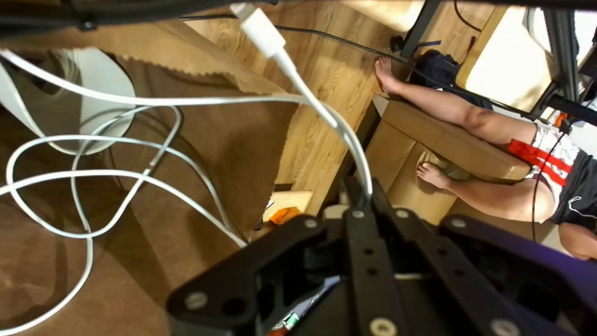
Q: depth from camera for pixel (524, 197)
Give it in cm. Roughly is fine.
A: 123 cm
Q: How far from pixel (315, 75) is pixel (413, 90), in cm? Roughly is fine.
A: 48 cm
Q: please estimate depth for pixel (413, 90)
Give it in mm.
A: 1516 mm
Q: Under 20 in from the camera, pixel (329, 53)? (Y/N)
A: N
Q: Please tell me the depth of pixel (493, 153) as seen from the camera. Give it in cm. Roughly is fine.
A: 128 cm
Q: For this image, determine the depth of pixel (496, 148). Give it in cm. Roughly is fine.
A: 134 cm
